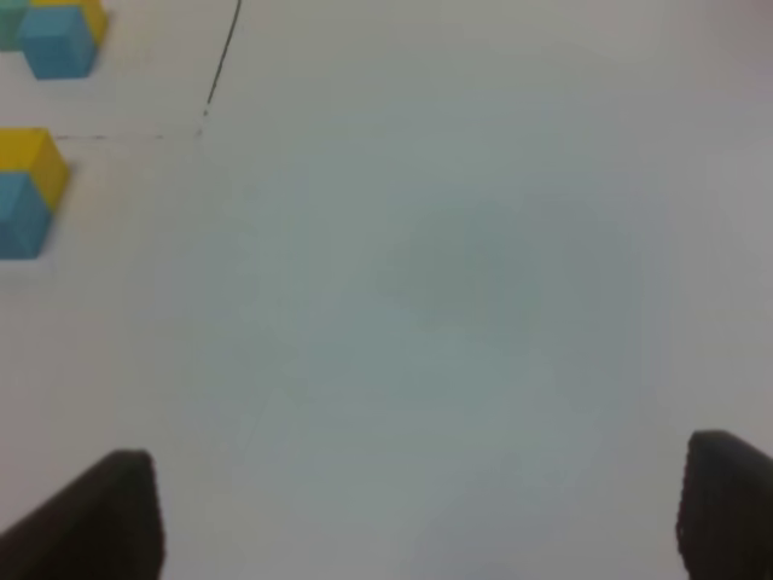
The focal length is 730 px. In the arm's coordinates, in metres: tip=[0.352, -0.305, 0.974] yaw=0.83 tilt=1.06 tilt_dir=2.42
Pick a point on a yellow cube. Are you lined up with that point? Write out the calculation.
Yellow cube: pixel (32, 155)
Going straight down, the gripper lands: below the image
Error right in the image ~ -0.196 m
Error up in the image ~ 0.253 m
Image right, in the arm's axes = (cos(yaw), sin(yaw)) = (cos(0.83), sin(0.83)) = (0.675, 0.738)
Image up, in the arm's axes = (-sin(yaw), cos(yaw)) = (-0.738, 0.675)
Move = error right * image right + error up * image up = -0.196 * (0.675, 0.738) + 0.253 * (-0.738, 0.675) = (-0.319, 0.026) m
New position = tip + move = (0.352, -0.305) + (-0.319, 0.026) = (0.033, -0.279) m
Length of the move = sqrt((-0.319)**2 + 0.026**2) = 0.320 m
Lined up (within 0.02 m)? 0.320 >= 0.02, so no
